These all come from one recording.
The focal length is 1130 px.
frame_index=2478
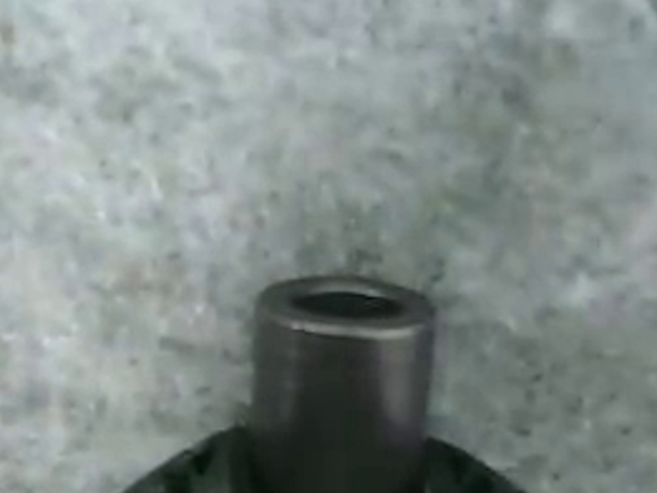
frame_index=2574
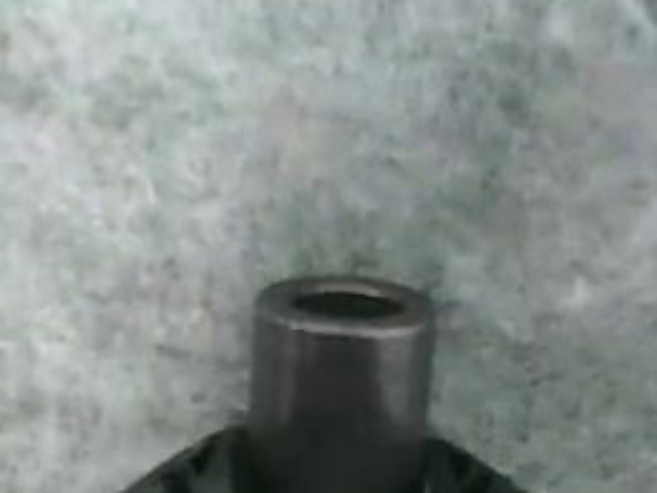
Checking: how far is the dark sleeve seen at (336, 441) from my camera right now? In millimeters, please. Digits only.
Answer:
111
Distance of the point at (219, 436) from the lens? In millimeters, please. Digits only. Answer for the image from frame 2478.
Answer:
124
